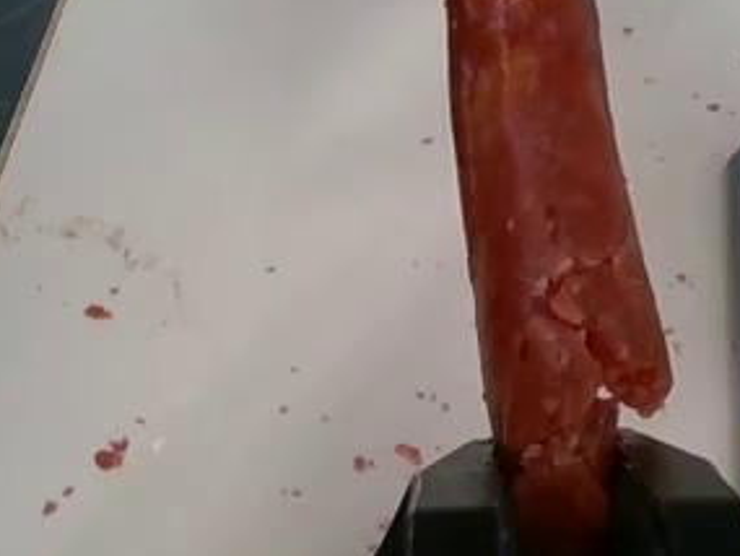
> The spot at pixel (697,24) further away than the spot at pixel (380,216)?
Yep.
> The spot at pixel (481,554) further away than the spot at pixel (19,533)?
Nope.
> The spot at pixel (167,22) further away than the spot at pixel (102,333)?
Yep.
